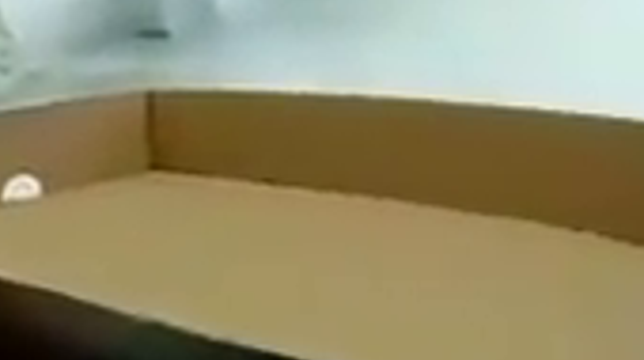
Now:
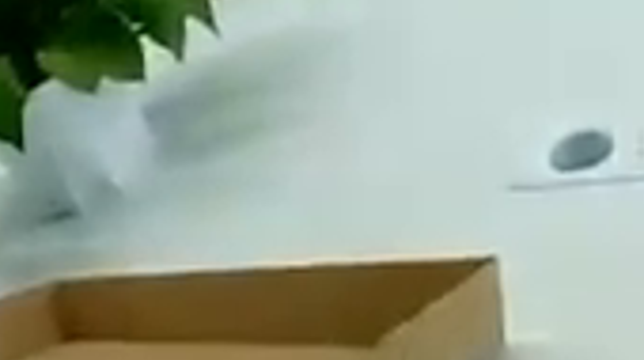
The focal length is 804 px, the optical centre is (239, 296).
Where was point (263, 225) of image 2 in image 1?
[425, 71]
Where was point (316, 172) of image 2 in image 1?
[492, 22]
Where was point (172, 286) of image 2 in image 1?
[328, 111]
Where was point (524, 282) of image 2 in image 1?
out of view
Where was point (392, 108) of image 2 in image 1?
out of view
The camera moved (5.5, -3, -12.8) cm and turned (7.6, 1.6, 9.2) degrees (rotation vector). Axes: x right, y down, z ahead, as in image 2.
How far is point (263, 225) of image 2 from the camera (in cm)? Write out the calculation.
Same point in image 1: (425, 71)
Lens distortion: too large to triangulate
Estimated depth ≈ 55.3 cm
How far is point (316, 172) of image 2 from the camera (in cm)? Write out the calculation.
Same point in image 1: (492, 22)
Lens distortion: too large to triangulate
Estimated depth ≈ 57.6 cm
